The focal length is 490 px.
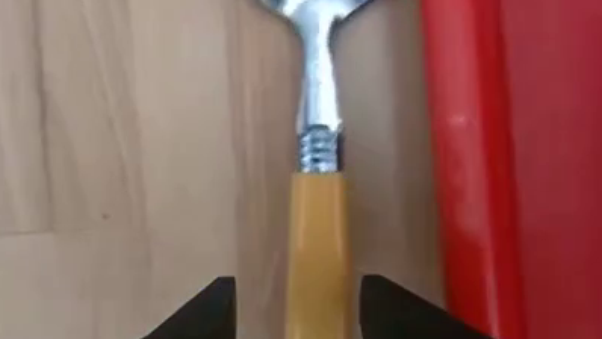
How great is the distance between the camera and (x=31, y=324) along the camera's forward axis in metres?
0.118

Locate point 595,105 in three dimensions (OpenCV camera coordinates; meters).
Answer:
(0.063, -0.013, 0.113)

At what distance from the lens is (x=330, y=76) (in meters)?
0.113

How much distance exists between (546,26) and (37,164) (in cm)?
12.4

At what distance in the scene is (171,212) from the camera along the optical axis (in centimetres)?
11.8

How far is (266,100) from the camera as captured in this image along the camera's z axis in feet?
0.386

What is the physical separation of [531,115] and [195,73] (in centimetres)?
7.7

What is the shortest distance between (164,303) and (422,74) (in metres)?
0.083

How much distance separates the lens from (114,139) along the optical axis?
0.119m

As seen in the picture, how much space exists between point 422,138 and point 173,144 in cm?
5.9

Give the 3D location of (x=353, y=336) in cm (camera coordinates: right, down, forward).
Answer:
(1.2, 4.0, 11.4)

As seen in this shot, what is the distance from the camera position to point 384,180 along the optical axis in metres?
0.116

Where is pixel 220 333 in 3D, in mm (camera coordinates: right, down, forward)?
(-13, 27, 77)

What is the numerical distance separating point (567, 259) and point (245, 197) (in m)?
0.073

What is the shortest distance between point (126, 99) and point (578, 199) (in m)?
0.107

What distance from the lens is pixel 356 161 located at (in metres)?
0.117

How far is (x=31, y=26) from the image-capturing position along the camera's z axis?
0.120 meters

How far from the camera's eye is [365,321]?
0.325ft
